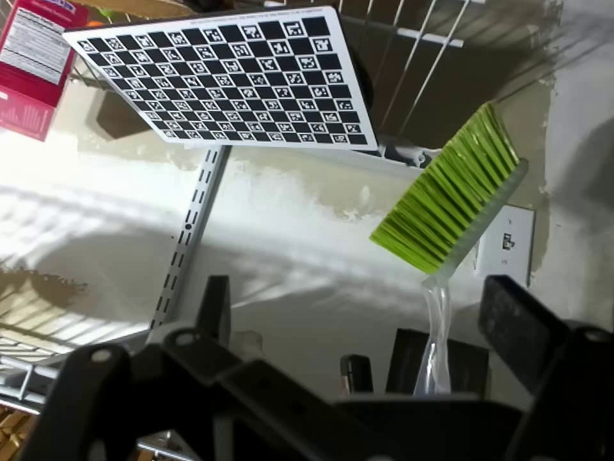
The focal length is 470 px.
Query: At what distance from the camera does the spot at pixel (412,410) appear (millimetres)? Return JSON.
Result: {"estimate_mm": 95}
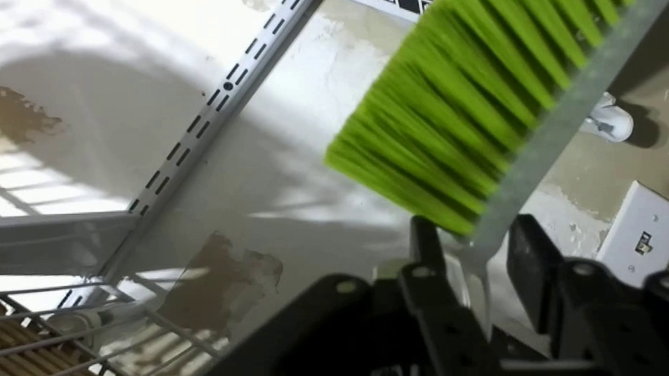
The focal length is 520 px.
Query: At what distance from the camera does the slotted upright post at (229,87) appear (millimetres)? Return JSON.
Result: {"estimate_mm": 524}
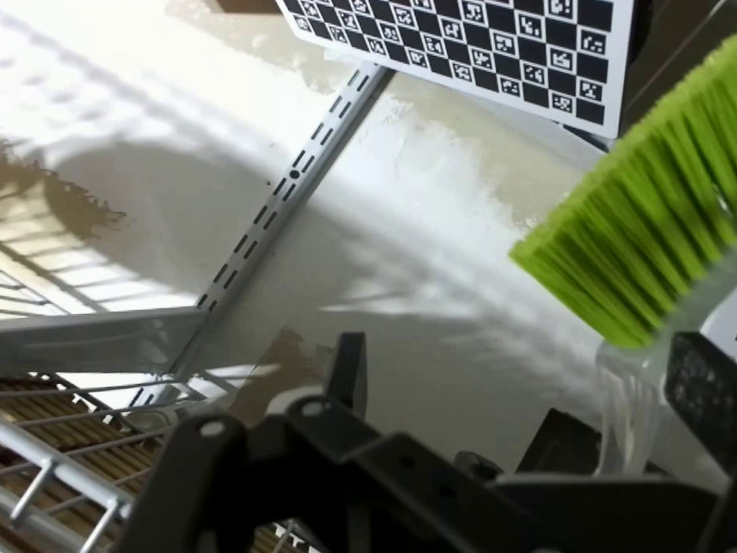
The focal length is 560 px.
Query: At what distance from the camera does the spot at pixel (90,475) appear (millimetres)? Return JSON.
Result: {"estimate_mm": 194}
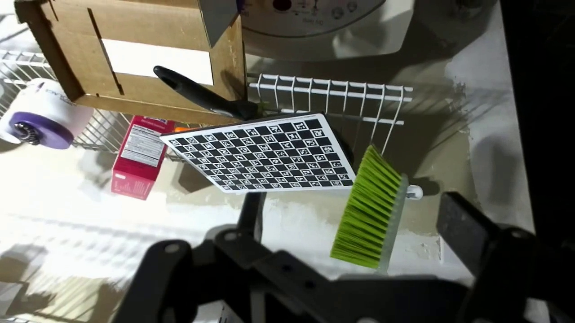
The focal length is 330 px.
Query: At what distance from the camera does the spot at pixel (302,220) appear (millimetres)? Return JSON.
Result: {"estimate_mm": 724}
